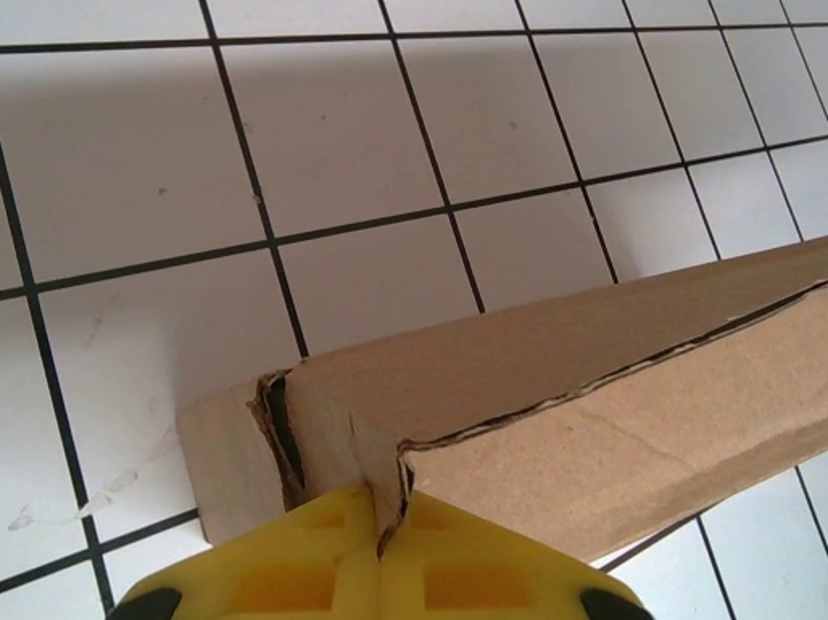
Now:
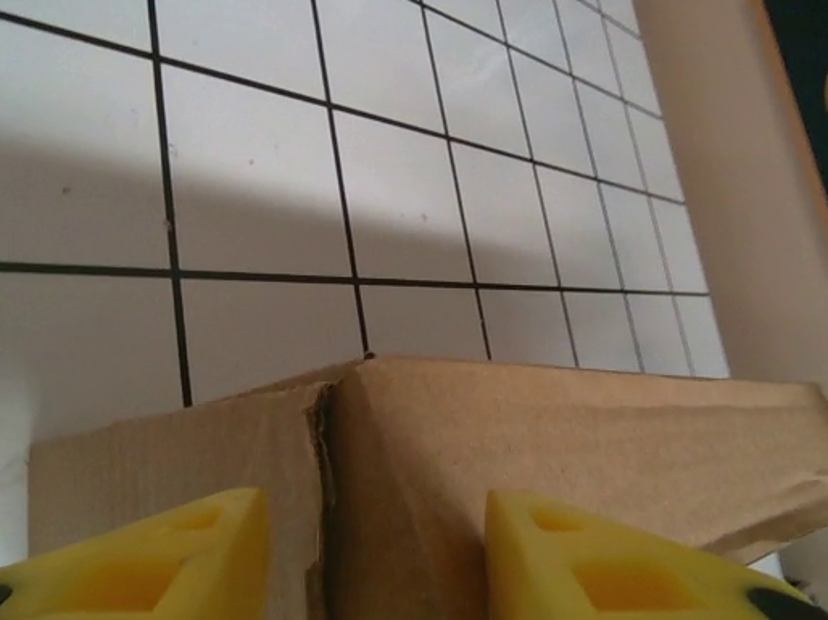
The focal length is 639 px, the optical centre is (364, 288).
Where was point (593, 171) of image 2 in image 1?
[714, 18]
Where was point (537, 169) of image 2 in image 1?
[640, 37]
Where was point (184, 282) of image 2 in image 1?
[281, 248]
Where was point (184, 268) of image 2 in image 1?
[279, 235]
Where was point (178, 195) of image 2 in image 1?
[260, 168]
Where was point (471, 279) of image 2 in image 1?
[575, 178]
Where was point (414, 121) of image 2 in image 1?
[488, 25]
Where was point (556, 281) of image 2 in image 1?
[678, 156]
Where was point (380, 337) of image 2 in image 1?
[483, 258]
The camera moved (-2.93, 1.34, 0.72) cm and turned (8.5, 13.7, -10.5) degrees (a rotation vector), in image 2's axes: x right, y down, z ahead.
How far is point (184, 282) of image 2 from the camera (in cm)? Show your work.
Same point in image 1: (281, 248)
Lens distortion: small
With the camera's turn undone = (281, 248) rotated by (-8.5, -13.7, 10.5) degrees = (119, 313)
Shift in x = 119 − 184 = -65 px
Pixels from centre = 119 − 364 = -245 px
Depth = (focal length × move right − pixels from centre × move ahead) ÷ shift = (639 × (-2.93) − (-245) × 0.72) ÷ (-65) = (-1872.27 − (-176.4)) ÷ (-65) = -1695.87 ÷ (-65) = 26.1 cm
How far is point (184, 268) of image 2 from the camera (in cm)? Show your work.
Same point in image 1: (279, 235)
Lens distortion: small
With the camera's turn undone = (279, 235) rotated by (-8.5, -13.7, 10.5) degrees = (119, 299)
Shift in x = 119 − 184 = -65 px
Pixels from centre = 119 − 364 = -245 px
Depth = (focal length × move right − pixels from centre × move ahead) ÷ shift = (639 × (-2.93) − (-245) × 0.72) ÷ (-65) = (-1872.27 − (-176.4)) ÷ (-65) = -1695.87 ÷ (-65) = 26.1 cm
